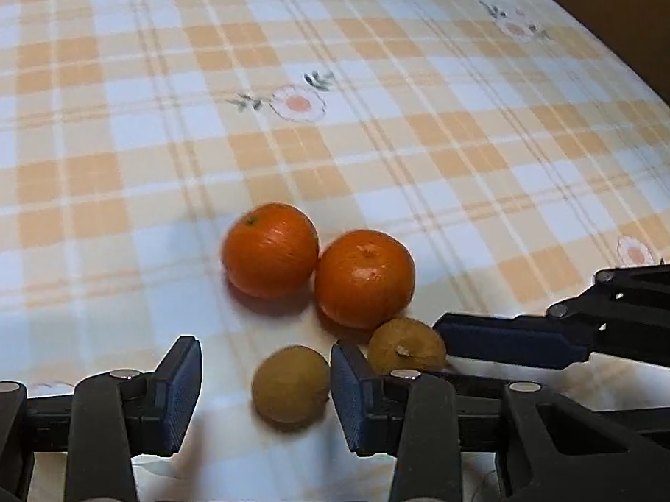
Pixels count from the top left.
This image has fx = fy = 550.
camera depth of the small brown fruit at x=288, y=388: 17.8 cm
the tangerine at x=272, y=248 grip opening: 3.7 cm
